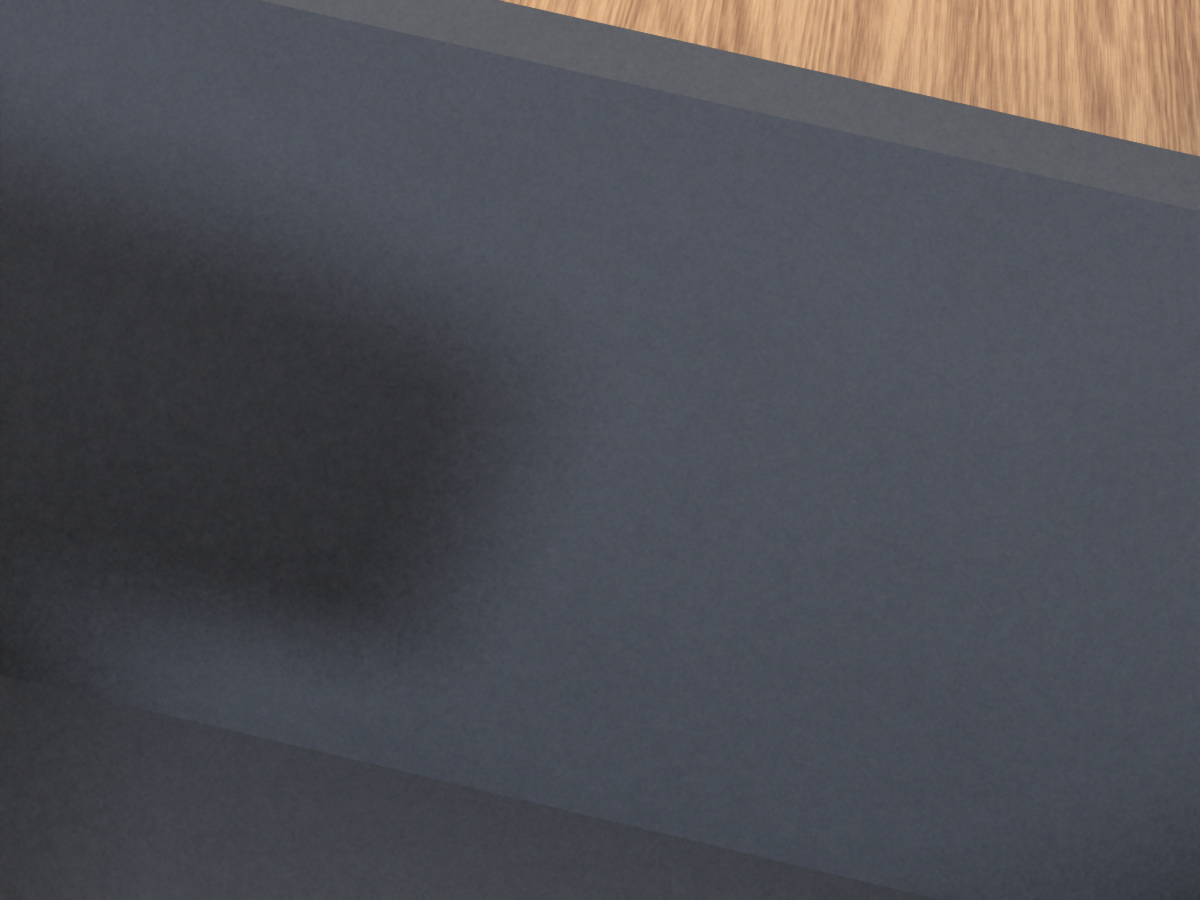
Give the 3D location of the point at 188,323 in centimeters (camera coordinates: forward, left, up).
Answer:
(22.0, 5.3, 1.6)

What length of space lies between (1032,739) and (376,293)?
0.399 feet

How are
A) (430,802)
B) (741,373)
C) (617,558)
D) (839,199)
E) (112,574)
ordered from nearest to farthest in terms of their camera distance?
(839,199) < (741,373) < (617,558) < (112,574) < (430,802)

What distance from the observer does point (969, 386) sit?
20.0cm

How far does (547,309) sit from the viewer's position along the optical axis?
0.670ft

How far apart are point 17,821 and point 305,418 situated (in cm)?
11.1

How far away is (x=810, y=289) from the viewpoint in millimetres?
193

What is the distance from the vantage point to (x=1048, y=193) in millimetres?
175

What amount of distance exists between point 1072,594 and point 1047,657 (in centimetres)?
1.6

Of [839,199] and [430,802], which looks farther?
[430,802]

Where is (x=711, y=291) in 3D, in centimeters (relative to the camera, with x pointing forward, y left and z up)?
(19.6, -1.3, 1.8)

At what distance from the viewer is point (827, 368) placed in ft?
0.66

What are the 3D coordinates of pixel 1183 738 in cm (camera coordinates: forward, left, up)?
(24.9, -8.5, -4.2)

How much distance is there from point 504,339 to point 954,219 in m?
0.06

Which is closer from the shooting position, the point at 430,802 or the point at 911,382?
the point at 911,382

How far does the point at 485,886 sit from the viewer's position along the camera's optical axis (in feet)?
0.97

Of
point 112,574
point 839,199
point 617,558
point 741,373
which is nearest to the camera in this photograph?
point 839,199

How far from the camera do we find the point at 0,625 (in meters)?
0.30

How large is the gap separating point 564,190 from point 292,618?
0.11m

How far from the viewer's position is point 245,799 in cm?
30.2

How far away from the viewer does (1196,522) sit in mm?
211

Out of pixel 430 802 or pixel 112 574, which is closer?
pixel 112 574

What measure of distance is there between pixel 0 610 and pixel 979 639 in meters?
0.16
